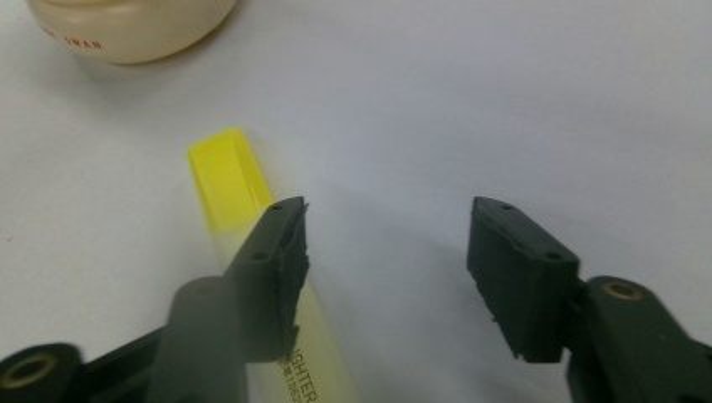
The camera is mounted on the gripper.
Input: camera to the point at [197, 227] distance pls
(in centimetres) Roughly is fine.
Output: About 14 cm
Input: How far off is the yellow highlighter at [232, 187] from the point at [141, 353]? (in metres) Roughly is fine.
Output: About 0.08 m
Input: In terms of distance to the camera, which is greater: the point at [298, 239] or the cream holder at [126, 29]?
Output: The cream holder at [126, 29]
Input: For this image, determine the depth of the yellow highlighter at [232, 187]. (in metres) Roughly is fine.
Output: About 0.13 m
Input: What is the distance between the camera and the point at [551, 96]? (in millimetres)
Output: About 146 mm
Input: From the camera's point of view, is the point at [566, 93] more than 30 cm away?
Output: No
